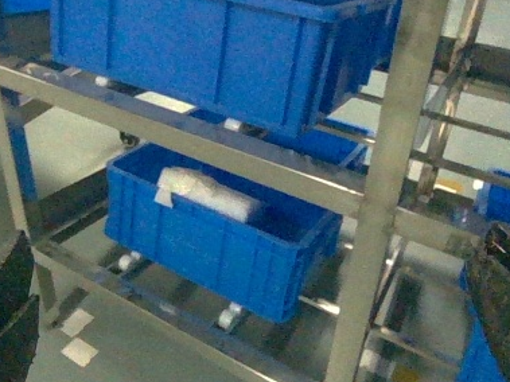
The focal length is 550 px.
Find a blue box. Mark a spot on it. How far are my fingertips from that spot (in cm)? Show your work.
Where the fingertips would meet: pixel (256, 237), depth ≈ 10.0 cm
Blue box: pixel (265, 47), depth ≈ 67.7 cm
Ahead = object depth - fingertip depth = 67.7 - 10.0 = 57.7 cm
Right of the fingertips ≈ 6.1 cm
Down from the fingertips ≈ -10.6 cm
Straight-line distance = sqrt(ahead^2 + right^2 + down^2) = sqrt(57.7^2 + 6.1^2 + (-10.6)^2) = 59.0 cm
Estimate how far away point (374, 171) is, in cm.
58.9
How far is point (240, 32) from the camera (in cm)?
69.1
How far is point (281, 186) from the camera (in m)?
0.666
